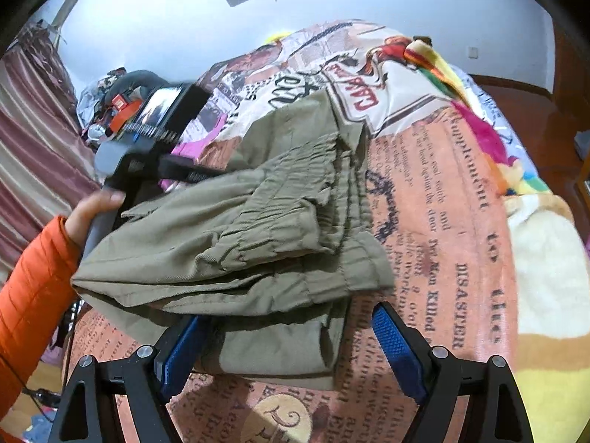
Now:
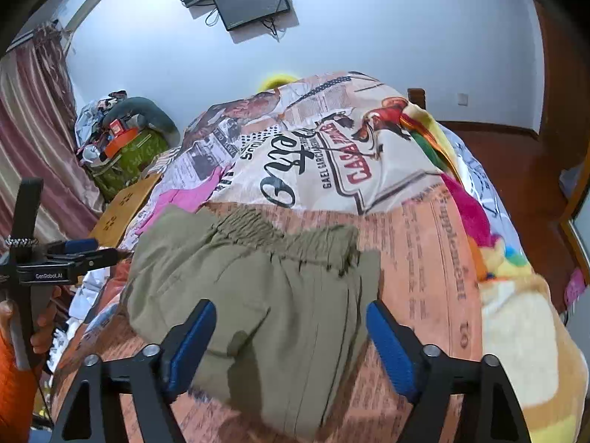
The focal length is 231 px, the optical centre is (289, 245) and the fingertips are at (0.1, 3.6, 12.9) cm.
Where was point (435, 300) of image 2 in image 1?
[457, 210]
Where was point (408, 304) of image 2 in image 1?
[427, 217]
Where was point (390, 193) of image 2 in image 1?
[399, 116]
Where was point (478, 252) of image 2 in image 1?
[495, 168]
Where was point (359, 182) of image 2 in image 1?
[366, 108]
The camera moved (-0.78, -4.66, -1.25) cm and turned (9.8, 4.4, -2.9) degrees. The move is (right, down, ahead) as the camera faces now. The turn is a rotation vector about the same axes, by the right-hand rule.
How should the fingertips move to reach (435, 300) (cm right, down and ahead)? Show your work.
In image 1: (457, 210)
Lens distortion: too large to triangulate
Depth ≈ 18.4 cm
Right of the camera ≈ 14.0 cm
Down from the camera ≈ 5.3 cm
From the fingertips = (right, down, depth) − fingertips = (14.0, 5.3, 18.4) − (0.1, 3.6, 12.9) = (13.9, 1.7, 5.5) cm
Would closing now pinch that exact spot? no
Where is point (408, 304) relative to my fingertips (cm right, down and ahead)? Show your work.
In image 1: (427, 217)
Lens distortion: too large to triangulate
Depth ≈ 20.0 cm
Right of the camera ≈ 11.7 cm
Down from the camera ≈ 5.8 cm
From the fingertips = (right, down, depth) − fingertips = (11.7, 5.8, 20.0) − (0.1, 3.6, 12.9) = (11.6, 2.2, 7.1) cm
Would closing now pinch that exact spot? no
